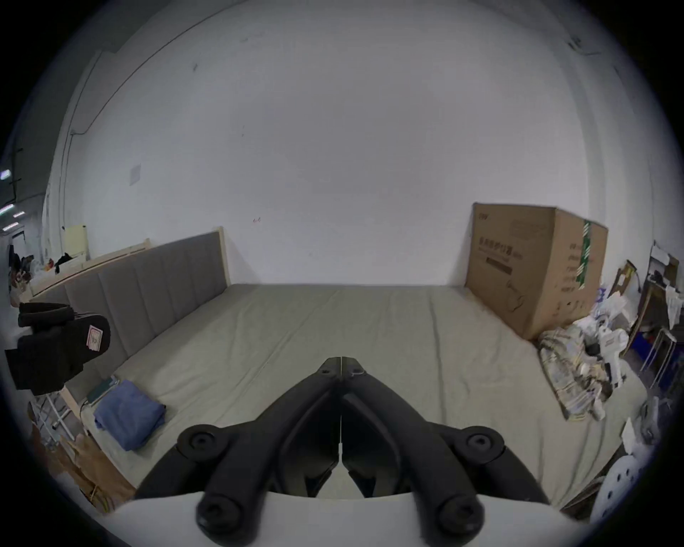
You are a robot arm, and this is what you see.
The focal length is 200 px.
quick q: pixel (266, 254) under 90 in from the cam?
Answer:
Yep
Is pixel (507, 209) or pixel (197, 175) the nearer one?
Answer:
Pixel (507, 209)
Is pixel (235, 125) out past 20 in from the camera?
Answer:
Yep
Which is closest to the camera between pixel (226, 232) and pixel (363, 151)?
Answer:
Pixel (363, 151)
